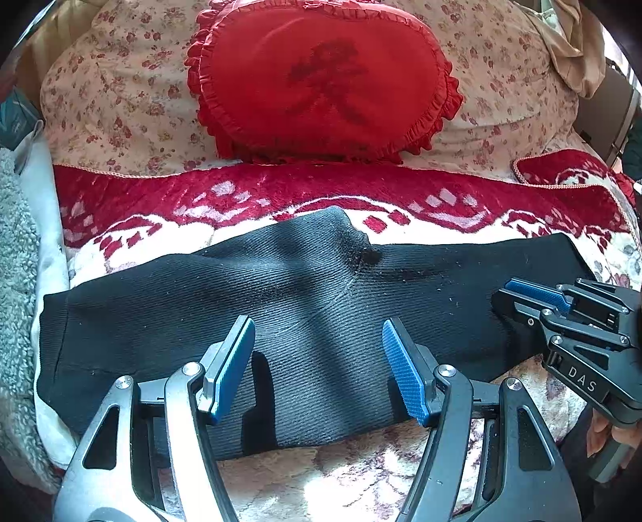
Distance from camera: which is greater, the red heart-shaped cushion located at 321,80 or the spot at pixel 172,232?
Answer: The red heart-shaped cushion located at 321,80
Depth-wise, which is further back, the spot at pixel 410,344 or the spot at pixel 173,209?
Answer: The spot at pixel 173,209
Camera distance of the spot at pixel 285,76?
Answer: 25 centimetres
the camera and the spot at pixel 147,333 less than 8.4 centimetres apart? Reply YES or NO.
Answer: NO
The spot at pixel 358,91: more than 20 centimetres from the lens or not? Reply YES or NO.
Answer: YES
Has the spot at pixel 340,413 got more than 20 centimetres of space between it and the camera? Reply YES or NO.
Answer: NO
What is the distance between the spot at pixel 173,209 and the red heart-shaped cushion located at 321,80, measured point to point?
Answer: 24 centimetres
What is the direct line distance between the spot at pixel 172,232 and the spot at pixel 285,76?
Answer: 23 centimetres
